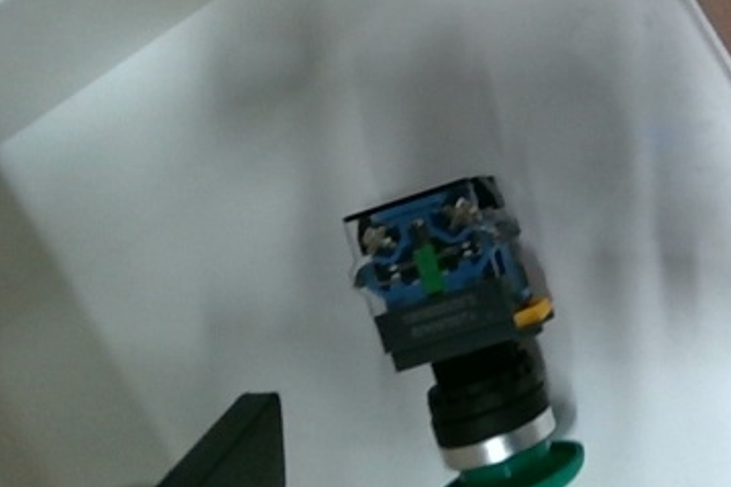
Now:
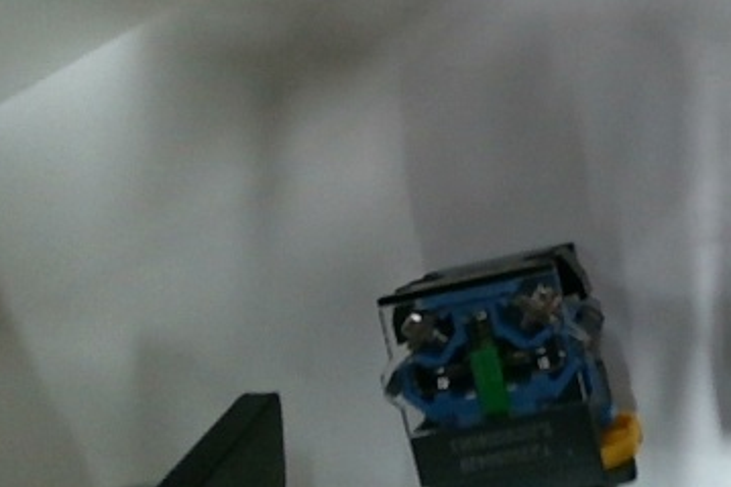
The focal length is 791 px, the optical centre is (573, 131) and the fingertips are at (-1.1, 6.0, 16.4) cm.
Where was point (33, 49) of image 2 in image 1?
[73, 65]
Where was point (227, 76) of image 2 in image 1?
[219, 76]
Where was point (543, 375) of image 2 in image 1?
[467, 262]
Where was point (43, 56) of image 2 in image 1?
[78, 73]
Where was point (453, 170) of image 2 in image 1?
[398, 129]
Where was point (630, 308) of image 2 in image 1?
[540, 222]
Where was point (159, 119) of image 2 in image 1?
[170, 113]
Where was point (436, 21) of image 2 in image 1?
[375, 21]
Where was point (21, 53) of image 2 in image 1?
[65, 69]
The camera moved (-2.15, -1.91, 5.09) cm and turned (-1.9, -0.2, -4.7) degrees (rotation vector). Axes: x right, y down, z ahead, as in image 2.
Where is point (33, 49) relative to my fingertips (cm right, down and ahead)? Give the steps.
Same point in image 1: (73, 65)
Lens distortion: small
With the camera's turn undone = (73, 65) rotated by (1.9, 0.2, 4.7) degrees = (83, -2)
Parallax in y = -2 - 49 = -51 px
Pixels from centre = -2 - 131 = -133 px
Depth = (focal length × move down - pixels from centre × move ahead) / parallax = (791 × (-1.91) - (-133) × 5.09) / (-51) = (-1510.81 - (-676.97)) / (-51) = -833.84 / (-51) = 16.3 cm
Right of the camera ≈ -11.3 cm
Down from the camera ≈ -1.7 cm
Offset = (right, down, depth) - fingertips = (-11.3, -1.7, 16.3) - (-1.1, 6.0, 16.4) = (-10.2, -7.7, -0.1) cm
Between the fingers? no
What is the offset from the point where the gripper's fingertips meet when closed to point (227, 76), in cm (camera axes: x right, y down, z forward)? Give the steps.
Same point in image 1: (219, 76)
Lens distortion: small
With the camera's turn undone = (219, 76) rotated by (1.9, 0.2, 4.7) degrees = (228, 21)
Parallax in y = 21 - 76 = -55 px
Pixels from centre = 21 - 131 = -110 px
Depth = (focal length × move down - pixels from centre × move ahead) / parallax = (791 × (-1.91) - (-110) × 5.09) / (-55) = (-1510.81 - (-559.9)) / (-55) = -950.91 / (-55) = 17.3 cm
Right of the camera = (x - centre x) × depth / focal length = (227 - 573) × 17.3 / 791 = -7.6 cm
Down from the camera = (y - centre y) × depth / focal length = (76 - 131) × 17.3 / 791 = -1.2 cm
Offset = (right, down, depth) - fingertips = (-7.6, -1.2, 17.3) - (-1.1, 6.0, 16.4) = (-6.5, -7.2, 0.9) cm
Between the fingers? no
